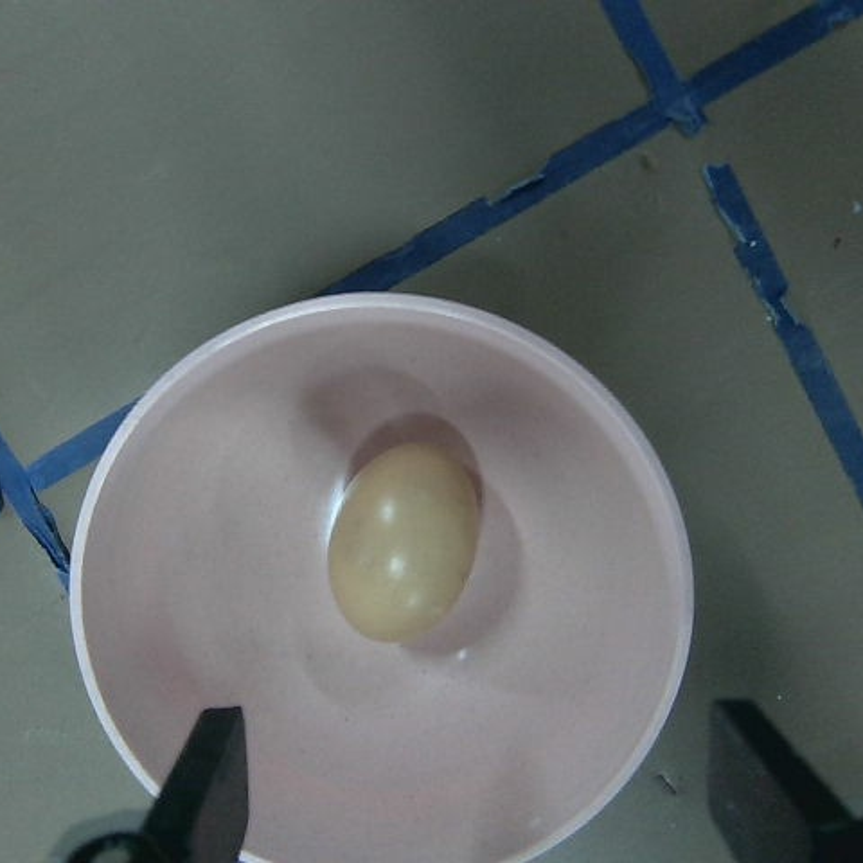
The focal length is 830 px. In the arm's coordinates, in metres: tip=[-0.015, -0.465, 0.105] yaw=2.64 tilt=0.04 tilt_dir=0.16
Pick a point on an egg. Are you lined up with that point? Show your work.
Egg: at (405, 534)
Going straight down, the gripper lands at: (461, 609)
Gap right in the picture ≈ -0.015 m
Gap up in the picture ≈ 0.023 m
Picture right, in the arm's axes = (cos(yaw), sin(yaw)) = (cos(2.64), sin(2.64)) = (-0.877, 0.481)
Picture up, in the arm's axes = (-sin(yaw), cos(yaw)) = (-0.481, -0.877)
Move = gap right · picture right + gap up · picture up = -0.015 · (-0.877, 0.481) + 0.023 · (-0.481, -0.877) = (0.002, -0.027) m
Target = tip + move = (-0.015, -0.465) + (0.002, -0.027) = (-0.013, -0.492) m
Length of the move = √(0.002² + (-0.027)²) = 0.027 m
Lined up (within 0.02 m)? 0.027 ≥ 0.02, so no
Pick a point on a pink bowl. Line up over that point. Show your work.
Pink bowl: at (471, 741)
Going straight down, the gripper lands at: (461, 609)
Gap right in the picture ≈ 0.003 m
Gap up in the picture ≈ -0.041 m
Picture right, in the arm's axes = (cos(yaw), sin(yaw)) = (cos(2.64), sin(2.64)) = (-0.877, 0.481)
Picture up, in the arm's axes = (-sin(yaw), cos(yaw)) = (-0.481, -0.877)
Move = gap right · picture right + gap up · picture up = 0.003 · (-0.877, 0.481) + (-0.041) · (-0.481, -0.877) = (0.017, 0.037) m
Target = tip + move = (-0.015, -0.465) + (0.017, 0.037) = (0.002, -0.428) m
Length of the move = √(0.017² + 0.037²) = 0.041 m
Lined up before moving (within 0.02 m)? 0.041 ≥ 0.02, so no
